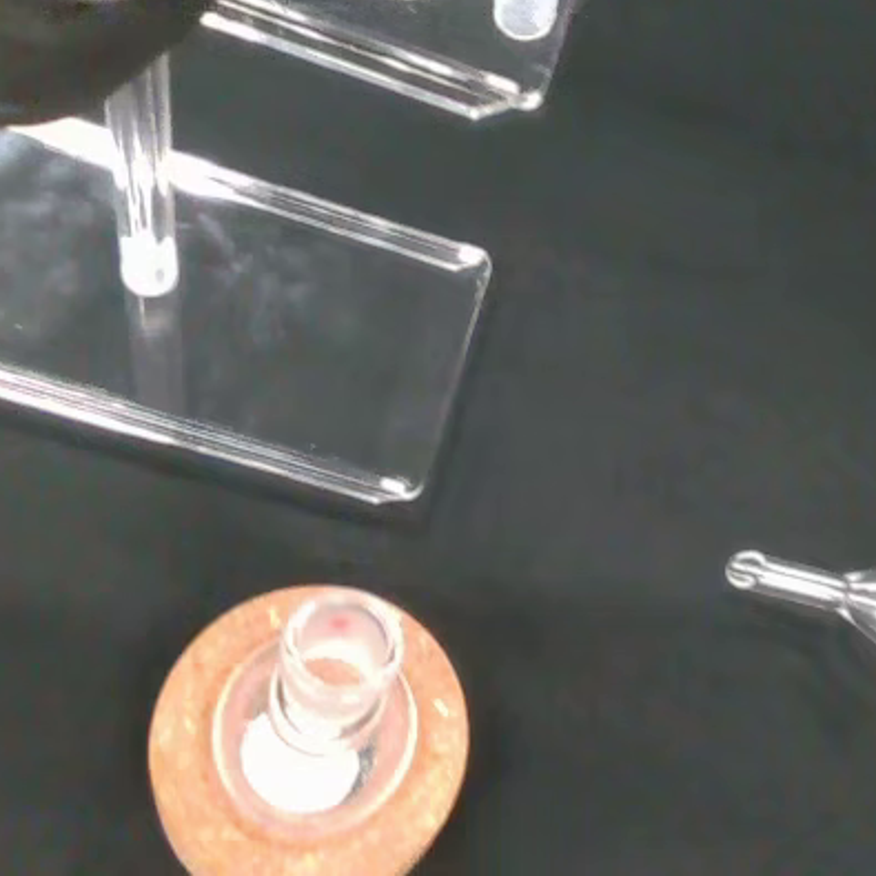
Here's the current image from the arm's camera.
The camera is 38 centimetres above the table.
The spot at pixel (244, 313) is 0 centimetres above the table.
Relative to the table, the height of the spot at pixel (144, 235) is 3 centimetres.
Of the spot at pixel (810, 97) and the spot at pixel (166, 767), the spot at pixel (810, 97) is lower.
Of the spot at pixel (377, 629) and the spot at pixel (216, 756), the spot at pixel (216, 756) is lower.
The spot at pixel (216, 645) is 3 centimetres above the table.
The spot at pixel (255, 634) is 3 centimetres above the table.
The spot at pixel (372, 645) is 8 centimetres above the table.
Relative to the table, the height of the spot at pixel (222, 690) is 3 centimetres.
